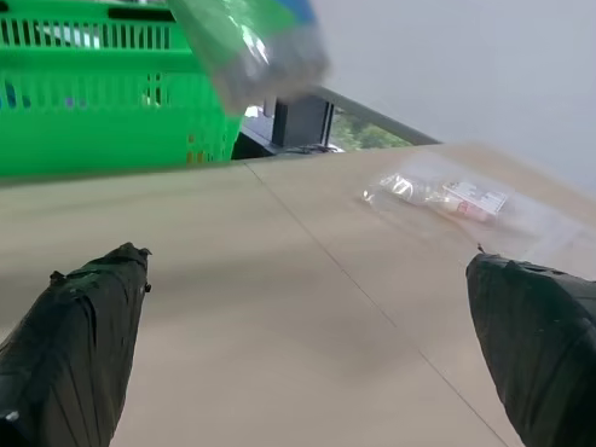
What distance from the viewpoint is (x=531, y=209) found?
0.490 meters

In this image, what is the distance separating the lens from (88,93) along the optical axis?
0.414 meters

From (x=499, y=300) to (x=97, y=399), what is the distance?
7.1 cm

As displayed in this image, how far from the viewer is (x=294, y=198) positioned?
0.470 meters

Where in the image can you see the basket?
(58, 61)

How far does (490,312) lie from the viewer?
93 mm

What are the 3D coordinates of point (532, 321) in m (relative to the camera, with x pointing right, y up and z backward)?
(0.037, -0.016, -0.078)

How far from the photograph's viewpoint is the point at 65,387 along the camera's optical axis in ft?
0.195

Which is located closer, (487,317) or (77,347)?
(77,347)

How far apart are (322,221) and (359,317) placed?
14.1 cm

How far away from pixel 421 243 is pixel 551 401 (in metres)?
0.353

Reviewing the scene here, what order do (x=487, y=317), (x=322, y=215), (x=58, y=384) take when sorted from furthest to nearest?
(x=322, y=215)
(x=487, y=317)
(x=58, y=384)

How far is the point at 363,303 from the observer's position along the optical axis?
33.2cm

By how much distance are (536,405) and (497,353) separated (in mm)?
14

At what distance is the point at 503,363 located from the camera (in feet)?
0.290

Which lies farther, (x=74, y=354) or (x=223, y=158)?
(x=223, y=158)

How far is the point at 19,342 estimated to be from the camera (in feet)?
0.197

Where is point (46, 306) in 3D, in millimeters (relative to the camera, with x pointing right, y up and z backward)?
(-37, -12, -67)
